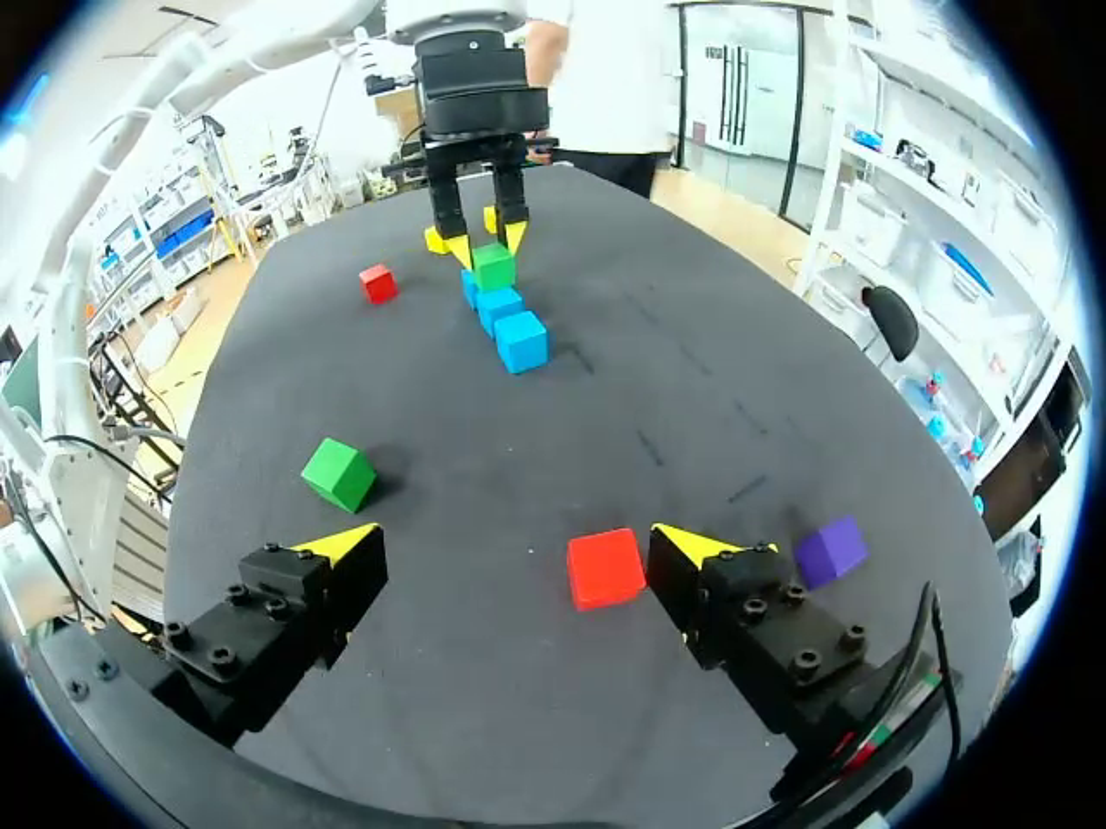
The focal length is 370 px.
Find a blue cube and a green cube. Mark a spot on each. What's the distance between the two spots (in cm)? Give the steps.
Blue cube: at (521, 335), depth ~ 25.2 cm
Green cube: at (339, 474), depth ~ 18.5 cm
Offset in the image plane ~ 13.4 cm
Depth offset = 25.2 - 18.5 = 6.7 cm
Total distance = sqrt(offset in the image plane**2 + depth offset**2) = sqrt(13.4**2 + 6.7**2) = 15.0 cm
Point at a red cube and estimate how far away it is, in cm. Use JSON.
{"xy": [605, 562], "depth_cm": 14.7}
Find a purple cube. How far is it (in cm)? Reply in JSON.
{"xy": [823, 565], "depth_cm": 13.5}
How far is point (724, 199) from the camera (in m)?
2.66
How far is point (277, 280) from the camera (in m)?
0.44
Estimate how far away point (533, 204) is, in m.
0.52
